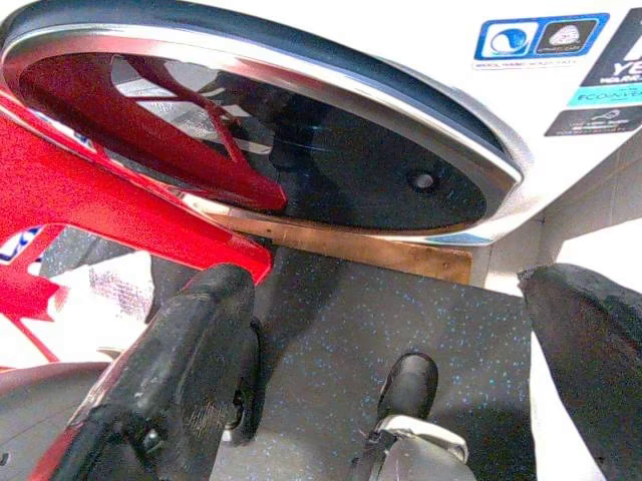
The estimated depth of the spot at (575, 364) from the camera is 81 millimetres.
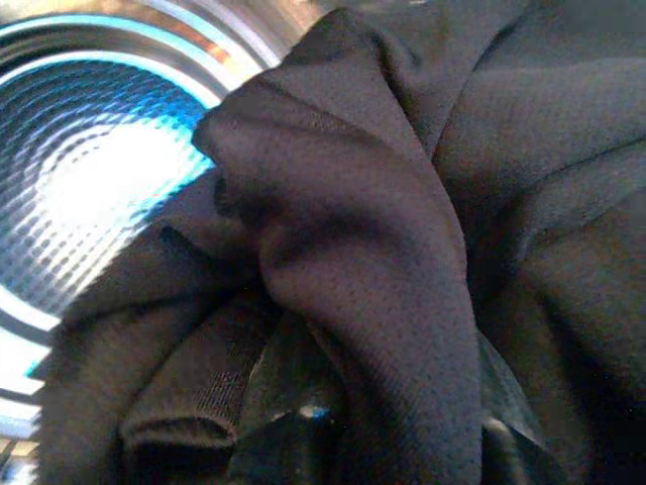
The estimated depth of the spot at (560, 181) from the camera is 75 millimetres.
